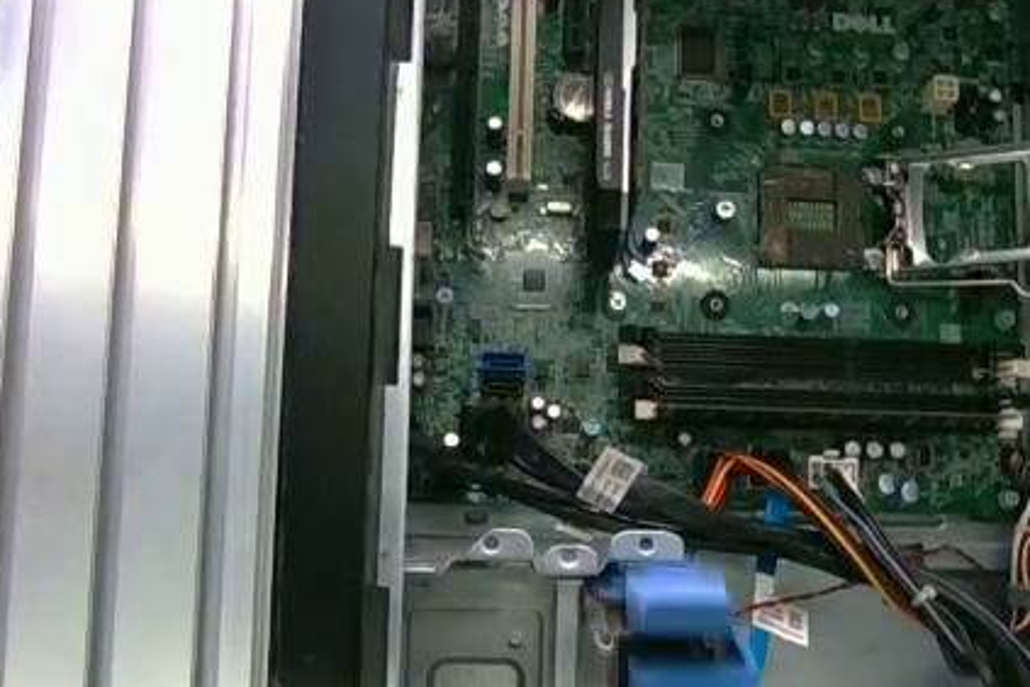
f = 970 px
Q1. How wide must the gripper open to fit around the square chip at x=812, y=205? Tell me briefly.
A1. To grasp the square chip at x=812, y=205, the gripper must open about 4.0 cm.

